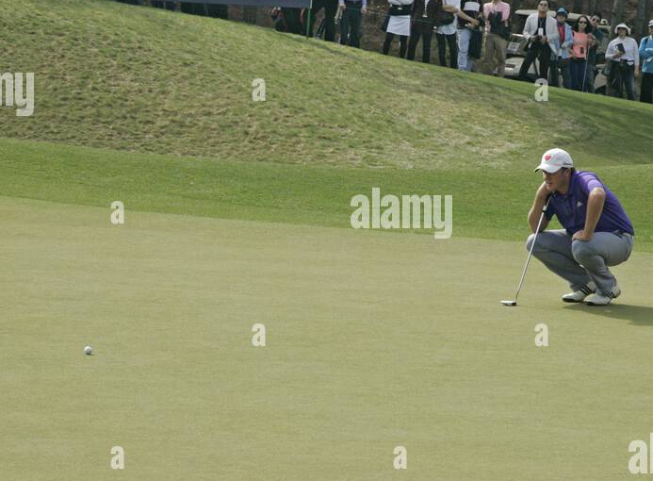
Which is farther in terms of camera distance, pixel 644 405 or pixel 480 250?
pixel 480 250

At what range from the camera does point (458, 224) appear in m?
22.5

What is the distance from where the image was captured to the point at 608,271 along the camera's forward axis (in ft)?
48.0

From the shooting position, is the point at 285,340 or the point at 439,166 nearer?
the point at 285,340

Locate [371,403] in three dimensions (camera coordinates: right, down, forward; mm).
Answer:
(278, 999, 9894)

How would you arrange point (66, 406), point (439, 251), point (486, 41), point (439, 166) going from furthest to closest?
point (486, 41) > point (439, 166) > point (439, 251) > point (66, 406)

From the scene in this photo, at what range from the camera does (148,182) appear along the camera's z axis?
2462 cm

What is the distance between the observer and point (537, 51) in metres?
40.1

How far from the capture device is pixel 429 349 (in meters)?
11.9

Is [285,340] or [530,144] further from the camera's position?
[530,144]

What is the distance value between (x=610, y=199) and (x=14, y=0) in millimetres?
22706

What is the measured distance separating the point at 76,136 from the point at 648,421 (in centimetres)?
2126

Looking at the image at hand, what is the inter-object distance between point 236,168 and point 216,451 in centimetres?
1793

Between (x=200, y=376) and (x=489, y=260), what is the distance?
7891 millimetres

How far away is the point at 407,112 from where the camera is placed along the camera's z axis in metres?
33.3

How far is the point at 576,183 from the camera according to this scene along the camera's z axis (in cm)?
1467

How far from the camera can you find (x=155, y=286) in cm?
1471

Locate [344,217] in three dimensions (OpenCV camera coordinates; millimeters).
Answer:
(251, -322, 22502)

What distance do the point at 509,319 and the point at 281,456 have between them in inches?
213

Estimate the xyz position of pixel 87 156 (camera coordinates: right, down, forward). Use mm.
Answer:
(-3924, -1384, 26696)

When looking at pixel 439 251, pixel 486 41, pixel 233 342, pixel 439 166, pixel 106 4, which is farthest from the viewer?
pixel 486 41

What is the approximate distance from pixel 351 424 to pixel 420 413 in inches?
23.2

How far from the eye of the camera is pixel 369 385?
10481 mm
